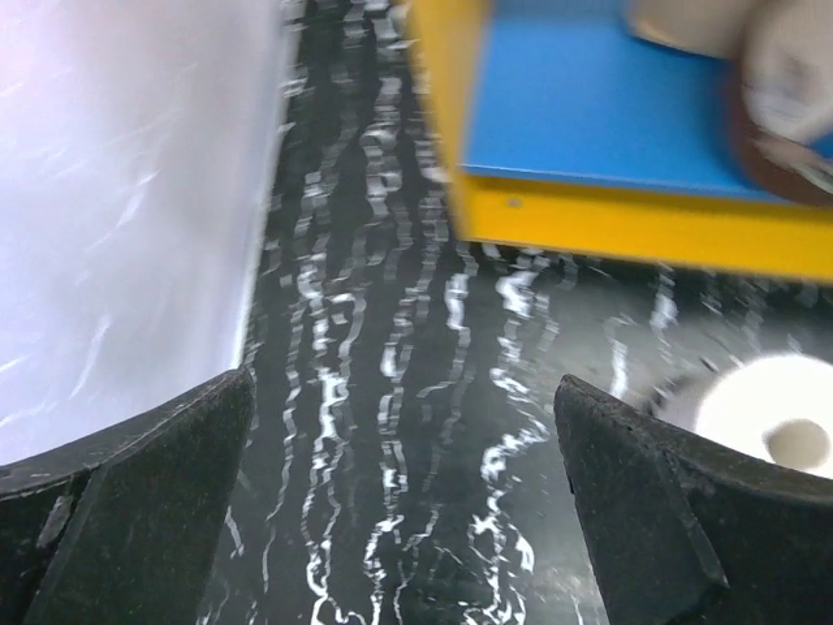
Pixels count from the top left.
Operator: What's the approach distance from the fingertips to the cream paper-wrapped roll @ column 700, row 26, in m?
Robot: Depth-wise, along the approach, the cream paper-wrapped roll @ column 700, row 26 lies in front of the fingers by 0.238 m.
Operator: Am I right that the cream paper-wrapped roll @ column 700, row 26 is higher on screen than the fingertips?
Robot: Yes.
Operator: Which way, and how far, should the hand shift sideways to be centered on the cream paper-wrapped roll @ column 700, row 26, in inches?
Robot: Laterally, the cream paper-wrapped roll @ column 700, row 26 lies away from the gripper tips by 6.7 in right.
